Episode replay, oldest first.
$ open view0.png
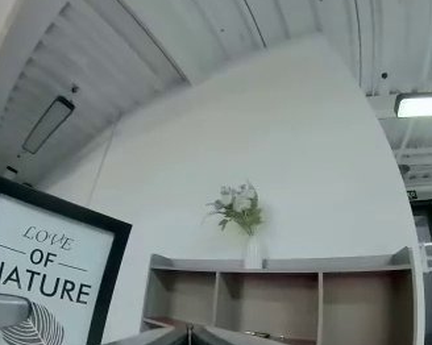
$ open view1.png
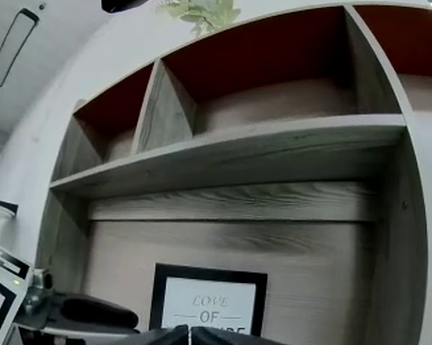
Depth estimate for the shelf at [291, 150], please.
The shelf at [291, 150] sits about 21.4 cm away.
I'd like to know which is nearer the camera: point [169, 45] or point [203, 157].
Point [203, 157], by the look of it.
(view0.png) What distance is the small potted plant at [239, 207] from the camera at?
70.8 cm or so.
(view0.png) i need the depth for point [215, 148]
About 116.0 cm.
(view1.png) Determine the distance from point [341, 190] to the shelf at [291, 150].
Close to 10.7 cm.
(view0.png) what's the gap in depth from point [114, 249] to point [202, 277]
It's 57.1 cm farther away.
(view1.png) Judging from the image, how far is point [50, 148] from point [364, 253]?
Close to 131.3 cm.
